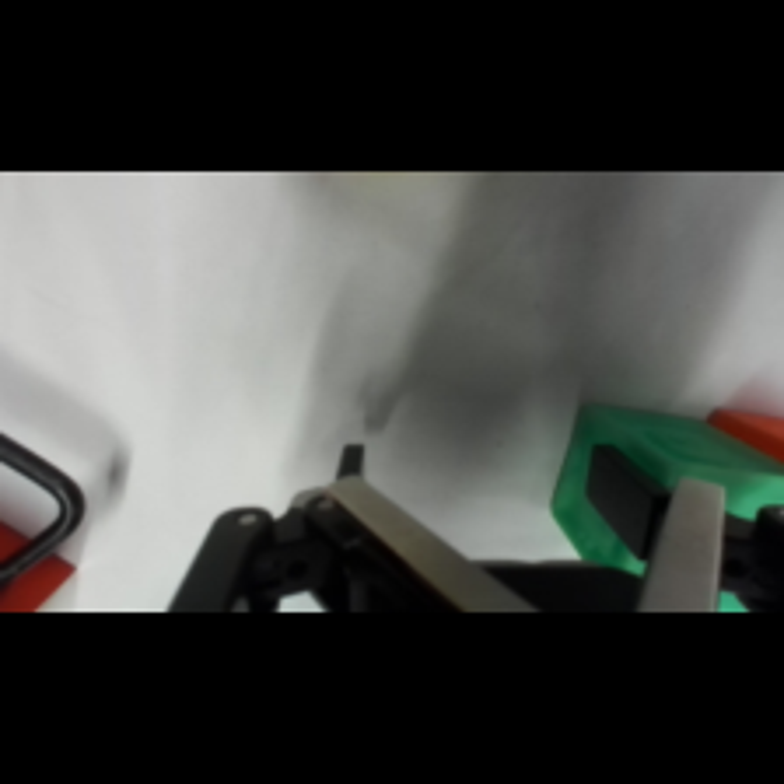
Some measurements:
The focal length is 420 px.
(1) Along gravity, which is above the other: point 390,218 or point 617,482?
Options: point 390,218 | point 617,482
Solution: point 617,482
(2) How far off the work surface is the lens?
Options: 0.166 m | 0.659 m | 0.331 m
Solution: 0.166 m
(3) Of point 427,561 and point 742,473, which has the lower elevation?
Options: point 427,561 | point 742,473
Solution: point 742,473
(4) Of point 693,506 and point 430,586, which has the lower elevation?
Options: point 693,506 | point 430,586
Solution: point 693,506
